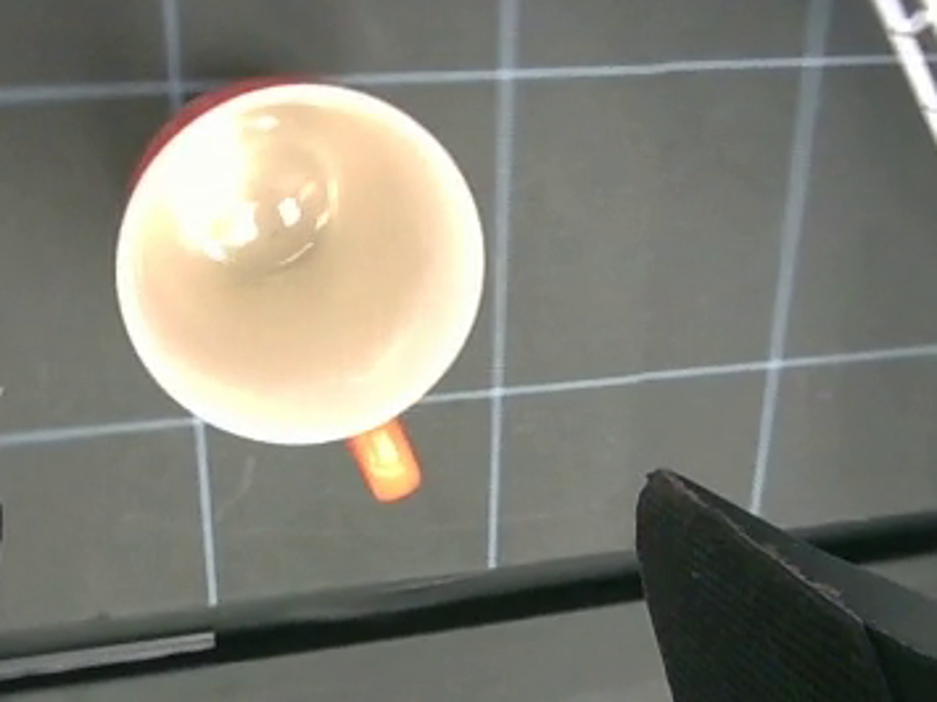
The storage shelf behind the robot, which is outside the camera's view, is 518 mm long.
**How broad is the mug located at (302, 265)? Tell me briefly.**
Best guess: 3.2 inches.

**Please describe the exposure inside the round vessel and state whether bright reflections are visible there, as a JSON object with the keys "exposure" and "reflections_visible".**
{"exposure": "overexposed in places", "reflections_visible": true}

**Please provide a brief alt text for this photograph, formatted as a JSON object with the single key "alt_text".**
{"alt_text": "Top-down view of a mug with a pale interior and an orange handle on a dark surface marked with a light grid."}

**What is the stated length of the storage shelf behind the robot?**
The storage shelf is stated to be 518 mm long.

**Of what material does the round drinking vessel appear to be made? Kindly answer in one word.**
Ceramic

